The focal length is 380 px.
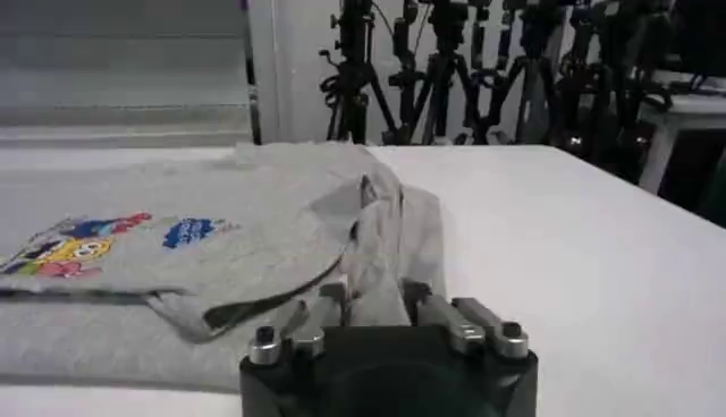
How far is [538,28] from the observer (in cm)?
103.6

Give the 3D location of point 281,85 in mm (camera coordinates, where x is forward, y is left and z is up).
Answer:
(1382, 316, 480)

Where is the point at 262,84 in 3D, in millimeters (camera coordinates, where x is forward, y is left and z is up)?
(1261, 353, 442)

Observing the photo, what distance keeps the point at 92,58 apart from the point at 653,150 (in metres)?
1.732

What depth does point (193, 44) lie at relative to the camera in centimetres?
113.7

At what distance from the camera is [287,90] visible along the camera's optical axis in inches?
54.79

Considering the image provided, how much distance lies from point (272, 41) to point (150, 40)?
37.1 cm

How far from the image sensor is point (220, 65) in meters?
0.999

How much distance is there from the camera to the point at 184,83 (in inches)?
37.80

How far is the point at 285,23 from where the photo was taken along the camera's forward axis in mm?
1295

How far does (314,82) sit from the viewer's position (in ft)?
4.545

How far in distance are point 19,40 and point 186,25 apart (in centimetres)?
46.9

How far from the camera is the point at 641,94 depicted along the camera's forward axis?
106.4cm

